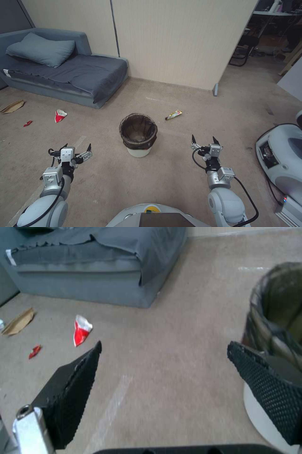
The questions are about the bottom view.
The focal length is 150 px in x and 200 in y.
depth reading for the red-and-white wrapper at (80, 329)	83.1 centimeters
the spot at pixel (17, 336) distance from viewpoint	101.4 centimeters
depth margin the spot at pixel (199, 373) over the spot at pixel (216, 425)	11.1 centimeters
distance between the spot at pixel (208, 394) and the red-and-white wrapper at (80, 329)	68.0 centimeters
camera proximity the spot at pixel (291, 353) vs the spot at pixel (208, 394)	the spot at pixel (291, 353)
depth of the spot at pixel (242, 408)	44.8 centimeters
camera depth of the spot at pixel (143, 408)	51.6 centimeters
